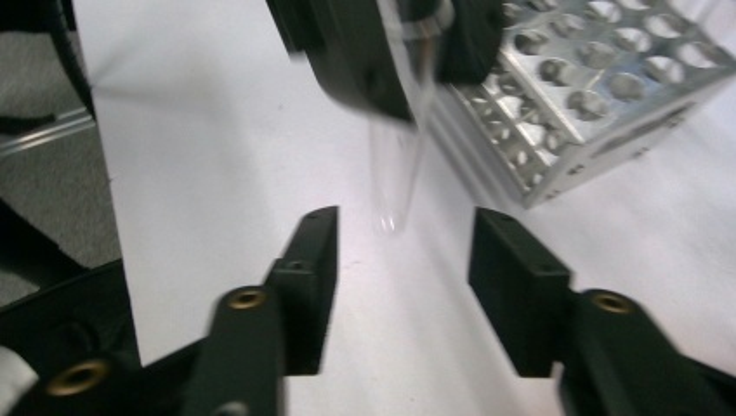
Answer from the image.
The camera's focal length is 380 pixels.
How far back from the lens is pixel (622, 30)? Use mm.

200 mm

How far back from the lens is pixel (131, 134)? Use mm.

277 mm

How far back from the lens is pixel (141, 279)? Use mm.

232 mm

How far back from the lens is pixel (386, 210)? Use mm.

243 mm

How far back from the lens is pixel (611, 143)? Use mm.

201 mm

